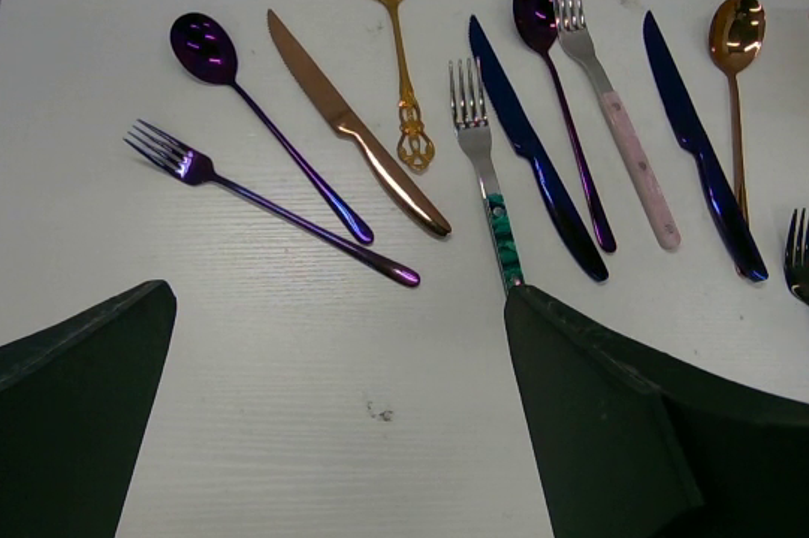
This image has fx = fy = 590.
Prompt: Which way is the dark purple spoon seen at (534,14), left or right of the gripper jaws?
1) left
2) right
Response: 2) right

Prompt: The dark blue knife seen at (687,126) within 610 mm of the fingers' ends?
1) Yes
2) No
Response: 1) Yes

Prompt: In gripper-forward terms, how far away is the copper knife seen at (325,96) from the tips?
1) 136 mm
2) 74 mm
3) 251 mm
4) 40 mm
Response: 3) 251 mm

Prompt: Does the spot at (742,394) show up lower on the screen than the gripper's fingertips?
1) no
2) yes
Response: 2) yes

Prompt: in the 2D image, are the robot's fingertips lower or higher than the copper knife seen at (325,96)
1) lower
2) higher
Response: 1) lower

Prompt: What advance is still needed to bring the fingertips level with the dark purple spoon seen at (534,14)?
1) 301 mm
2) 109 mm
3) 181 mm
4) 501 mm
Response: 1) 301 mm

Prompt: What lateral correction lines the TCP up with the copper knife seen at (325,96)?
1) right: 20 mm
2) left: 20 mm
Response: 2) left: 20 mm

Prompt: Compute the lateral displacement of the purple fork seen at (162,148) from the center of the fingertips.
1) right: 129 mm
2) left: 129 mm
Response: 2) left: 129 mm

